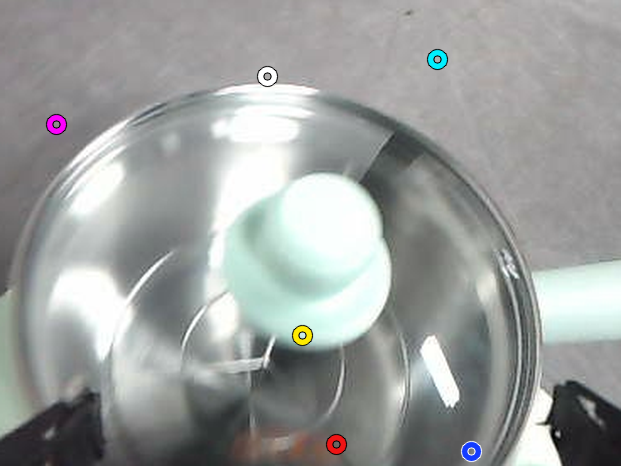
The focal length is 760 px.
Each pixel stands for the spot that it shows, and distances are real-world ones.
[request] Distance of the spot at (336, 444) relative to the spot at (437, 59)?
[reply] 33.7 centimeters
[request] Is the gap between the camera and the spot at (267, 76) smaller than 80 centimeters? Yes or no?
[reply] Yes
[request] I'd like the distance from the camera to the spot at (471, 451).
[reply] 22.6 centimeters
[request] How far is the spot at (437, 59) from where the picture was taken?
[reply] 50.6 centimeters
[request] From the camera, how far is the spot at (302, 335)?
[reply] 20.6 centimeters
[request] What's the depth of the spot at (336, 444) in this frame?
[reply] 23.1 centimeters
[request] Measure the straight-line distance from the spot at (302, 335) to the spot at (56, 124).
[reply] 26.4 centimeters
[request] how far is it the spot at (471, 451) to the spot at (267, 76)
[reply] 29.9 centimeters
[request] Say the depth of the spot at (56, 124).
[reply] 41.6 centimeters
